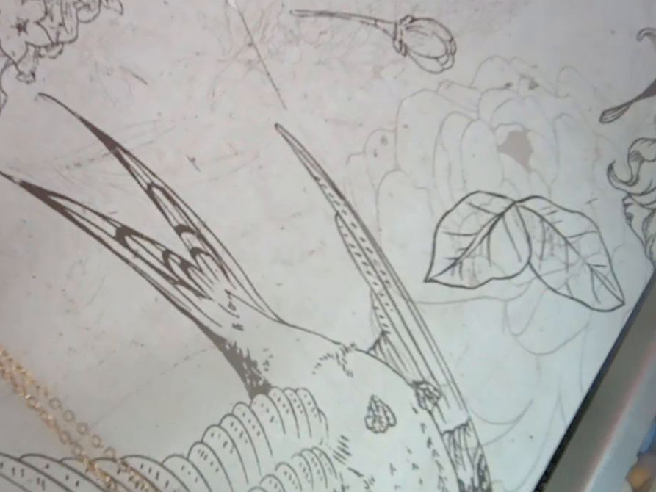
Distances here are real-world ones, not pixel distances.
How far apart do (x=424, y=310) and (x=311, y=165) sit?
0.05 m

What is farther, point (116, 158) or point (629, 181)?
point (629, 181)

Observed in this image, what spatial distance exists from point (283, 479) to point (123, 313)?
0.05 m

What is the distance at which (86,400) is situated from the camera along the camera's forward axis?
0.325 ft

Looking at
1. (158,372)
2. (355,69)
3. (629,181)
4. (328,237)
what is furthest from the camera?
(629,181)

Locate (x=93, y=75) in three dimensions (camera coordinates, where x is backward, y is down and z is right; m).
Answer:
(-0.123, -0.042, -0.061)

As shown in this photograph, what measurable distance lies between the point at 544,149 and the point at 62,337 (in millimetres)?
156

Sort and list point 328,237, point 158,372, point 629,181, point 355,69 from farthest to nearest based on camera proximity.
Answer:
point 629,181
point 355,69
point 328,237
point 158,372

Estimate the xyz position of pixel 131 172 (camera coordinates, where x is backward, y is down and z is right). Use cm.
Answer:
(-11.9, -1.8, -5.0)

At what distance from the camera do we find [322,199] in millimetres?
141

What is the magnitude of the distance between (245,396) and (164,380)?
20mm

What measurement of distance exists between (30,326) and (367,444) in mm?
86

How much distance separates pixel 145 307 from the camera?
11.1 cm

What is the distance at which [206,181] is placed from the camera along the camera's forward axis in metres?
0.13

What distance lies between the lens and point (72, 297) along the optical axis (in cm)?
10.4

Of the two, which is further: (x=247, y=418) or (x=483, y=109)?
(x=483, y=109)

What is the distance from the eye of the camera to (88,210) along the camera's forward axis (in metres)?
0.11

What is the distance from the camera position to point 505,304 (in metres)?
0.16

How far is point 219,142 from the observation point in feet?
0.43

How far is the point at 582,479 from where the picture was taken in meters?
0.15

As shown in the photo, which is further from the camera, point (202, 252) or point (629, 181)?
point (629, 181)

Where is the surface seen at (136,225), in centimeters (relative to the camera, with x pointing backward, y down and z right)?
(-11.6, -0.5, -4.8)
